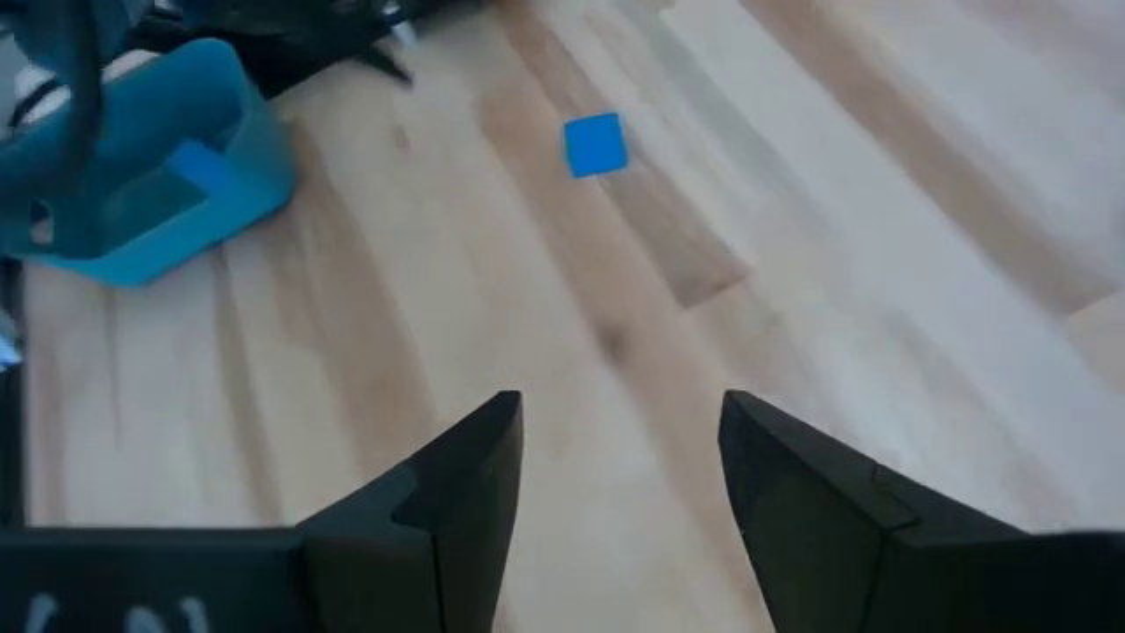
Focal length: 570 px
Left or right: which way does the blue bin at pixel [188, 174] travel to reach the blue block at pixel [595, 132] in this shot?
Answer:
right
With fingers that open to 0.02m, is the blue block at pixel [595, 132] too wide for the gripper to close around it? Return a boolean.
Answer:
True
